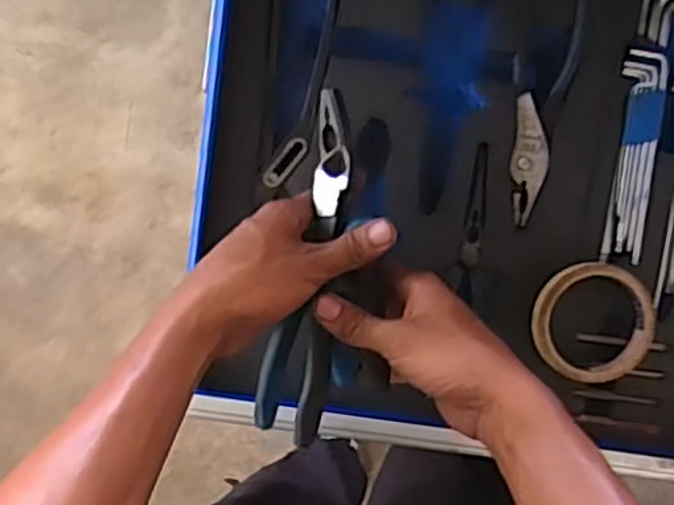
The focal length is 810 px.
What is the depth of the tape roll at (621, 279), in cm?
63.9
